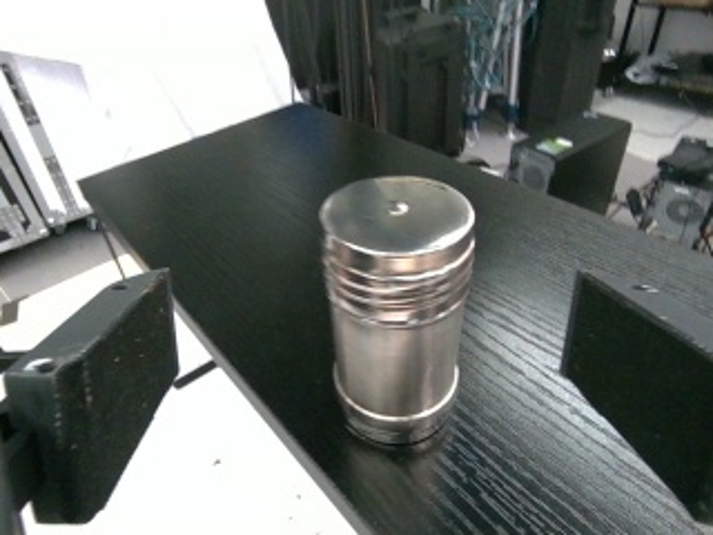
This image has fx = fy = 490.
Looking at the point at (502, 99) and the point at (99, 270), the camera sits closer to the point at (99, 270).
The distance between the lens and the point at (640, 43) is 2.93 metres.
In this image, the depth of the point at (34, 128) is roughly 1.59 metres.
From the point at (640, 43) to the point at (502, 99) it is 1.15 metres.
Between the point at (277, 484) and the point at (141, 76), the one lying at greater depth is the point at (141, 76).
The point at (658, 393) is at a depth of 0.08 metres.
